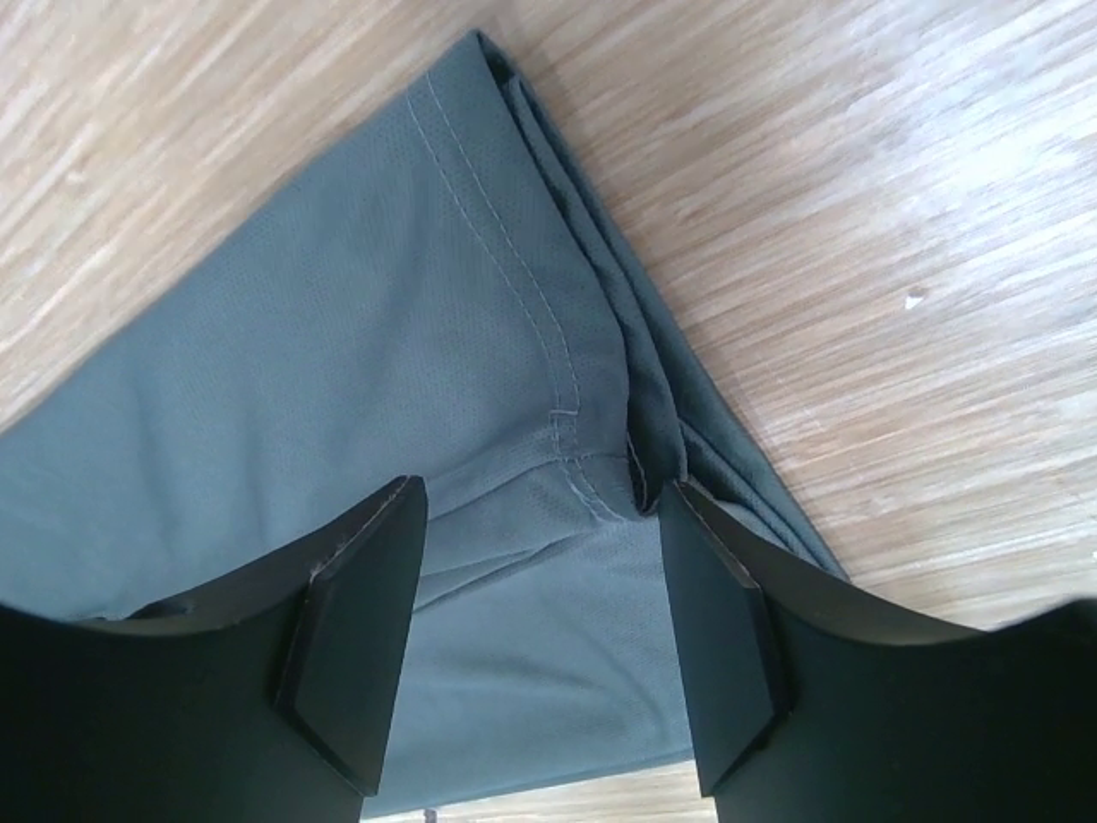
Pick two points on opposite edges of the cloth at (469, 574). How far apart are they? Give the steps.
True size ≈ 22.9 cm
Endpoints: (198, 266), (638, 765)
Size in the image = √((638 − 198)² + (765 − 266)²) = 665 px
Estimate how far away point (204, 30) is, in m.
0.15
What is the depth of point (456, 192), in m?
0.15
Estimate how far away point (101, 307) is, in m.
0.21
